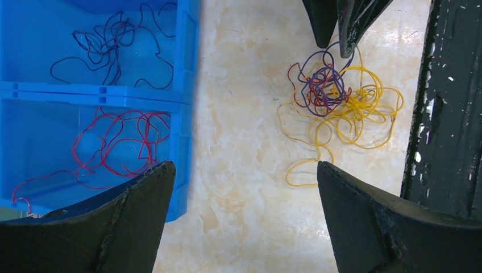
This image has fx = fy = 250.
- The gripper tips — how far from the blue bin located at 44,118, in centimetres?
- around 36.9cm
